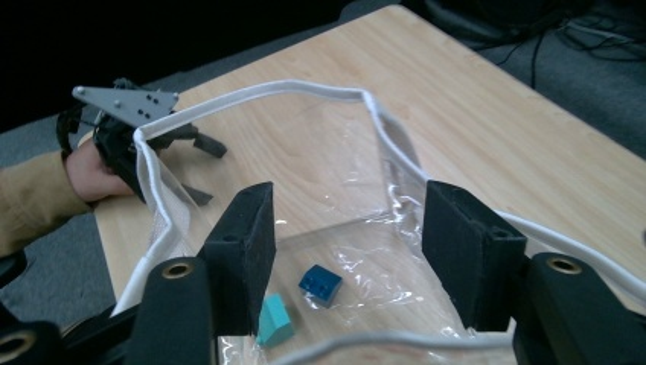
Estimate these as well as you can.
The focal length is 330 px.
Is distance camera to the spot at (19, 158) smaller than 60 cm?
no

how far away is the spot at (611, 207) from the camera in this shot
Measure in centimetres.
36.7 cm

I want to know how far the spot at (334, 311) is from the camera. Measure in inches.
12.7 in

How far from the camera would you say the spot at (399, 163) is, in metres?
0.182 m

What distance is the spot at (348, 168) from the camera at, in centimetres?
42.0 cm

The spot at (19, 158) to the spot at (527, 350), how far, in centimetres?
180.6 cm

